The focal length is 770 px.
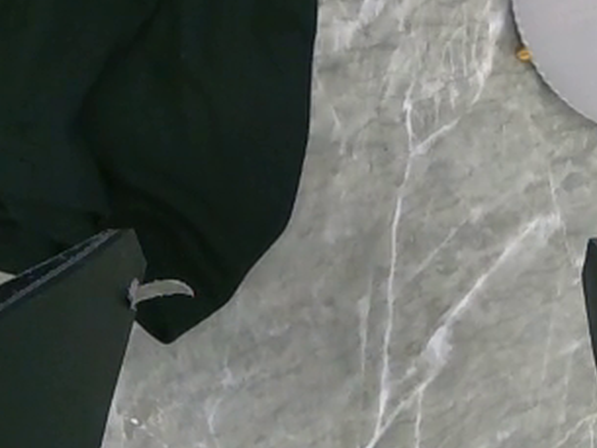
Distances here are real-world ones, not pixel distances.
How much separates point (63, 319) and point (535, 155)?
30.6 cm

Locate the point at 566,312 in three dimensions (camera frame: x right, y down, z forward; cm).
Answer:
(14.0, 4.6, 39.2)

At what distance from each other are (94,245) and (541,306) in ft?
0.98

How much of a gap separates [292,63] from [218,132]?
0.04m

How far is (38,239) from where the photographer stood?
0.30 metres

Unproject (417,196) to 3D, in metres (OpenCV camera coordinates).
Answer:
(0.058, -0.013, 0.365)

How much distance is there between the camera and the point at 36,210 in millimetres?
284

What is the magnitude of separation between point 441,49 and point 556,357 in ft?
0.56

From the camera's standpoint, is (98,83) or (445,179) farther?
(445,179)

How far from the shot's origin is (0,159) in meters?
0.28

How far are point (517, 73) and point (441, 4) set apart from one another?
5.3cm

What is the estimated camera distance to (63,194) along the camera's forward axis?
0.28 m

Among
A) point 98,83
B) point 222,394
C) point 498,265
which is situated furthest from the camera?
point 498,265

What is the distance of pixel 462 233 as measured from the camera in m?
0.37

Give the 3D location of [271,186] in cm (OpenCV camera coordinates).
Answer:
(-1.1, -1.7, 33.7)

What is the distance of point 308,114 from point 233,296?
0.284ft

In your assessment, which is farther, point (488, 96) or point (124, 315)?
point (488, 96)

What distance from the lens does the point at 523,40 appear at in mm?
348

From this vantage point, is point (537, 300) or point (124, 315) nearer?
point (124, 315)

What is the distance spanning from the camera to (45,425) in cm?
11.7

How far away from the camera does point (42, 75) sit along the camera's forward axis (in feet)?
0.91

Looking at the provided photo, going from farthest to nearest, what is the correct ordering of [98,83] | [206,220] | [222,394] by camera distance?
[222,394]
[206,220]
[98,83]

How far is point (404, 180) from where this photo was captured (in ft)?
1.19
